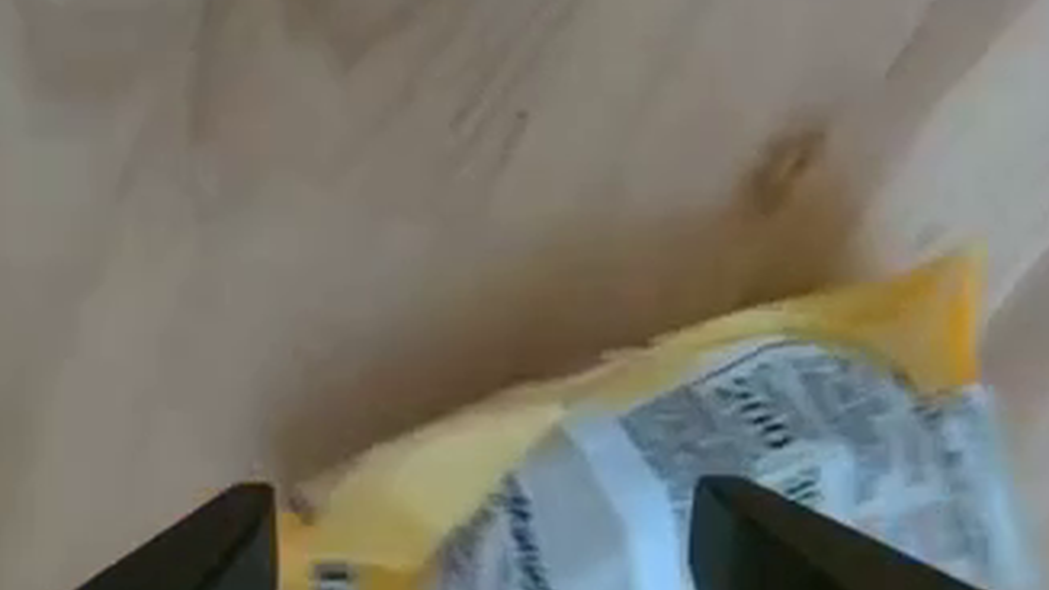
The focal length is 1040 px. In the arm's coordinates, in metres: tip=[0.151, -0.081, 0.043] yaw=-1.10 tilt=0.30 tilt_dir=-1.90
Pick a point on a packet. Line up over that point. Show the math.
Packet: at (482, 549)
Spot straight below the gripper: (379, 288)
Offset right in the picture ~ 0.009 m
Offset up in the picture ~ -0.029 m
Picture right, in the arm's axes = (cos(yaw), sin(yaw)) = (cos(-1.10), sin(-1.10)) = (0.454, -0.891)
Picture up, in the arm's axes = (-sin(yaw), cos(yaw)) = (0.891, 0.454)
Move = offset right * picture right + offset up * picture up = 0.009 * (0.454, -0.891) + (-0.029) * (0.891, 0.454) = (-0.022, -0.021) m
Target = tip + move = (0.151, -0.081) + (-0.022, -0.021) = (0.129, -0.102) m
Distance to move = sqrt((-0.022)**2 + (-0.021)**2) = 0.030 m
Lined up before the move (within 0.02 m)? 0.030 >= 0.02, so no
